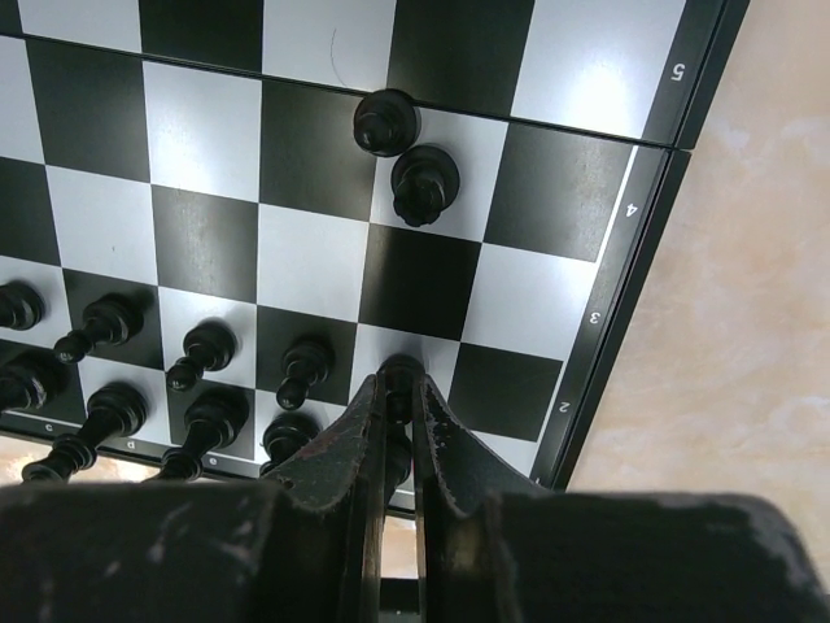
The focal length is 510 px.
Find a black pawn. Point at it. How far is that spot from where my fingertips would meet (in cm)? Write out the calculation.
Where the fingertips would meet: pixel (402, 385), depth ≈ 14.9 cm
Black pawn: pixel (209, 343), depth ≈ 15.5 cm
Forward = object depth - fingertip depth = 15.5 - 14.9 = 0.6 cm
Right of the fingertips ≈ -5.9 cm
Down from the fingertips ≈ -1.2 cm
Straight-line distance = √(forward² + right² + down²) = √(0.6² + (-5.9)² + (-1.2)²) = 6.1 cm
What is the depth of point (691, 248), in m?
0.15
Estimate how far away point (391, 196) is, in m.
0.14
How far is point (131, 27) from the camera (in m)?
0.12
